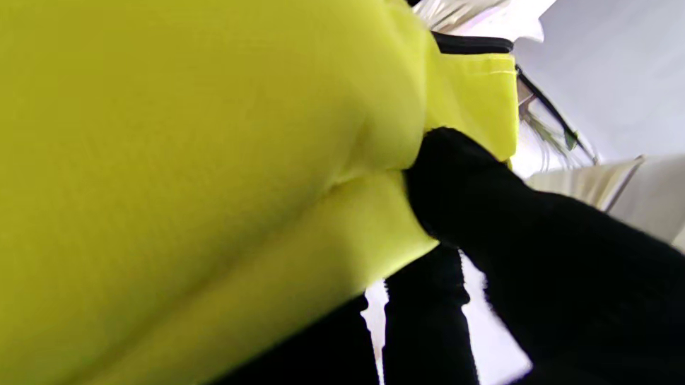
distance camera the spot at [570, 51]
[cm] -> 89.7
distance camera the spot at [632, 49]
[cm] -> 81.0
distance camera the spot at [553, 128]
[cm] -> 96.5
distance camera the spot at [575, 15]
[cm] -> 85.0
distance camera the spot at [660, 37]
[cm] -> 76.5
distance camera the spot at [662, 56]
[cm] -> 78.0
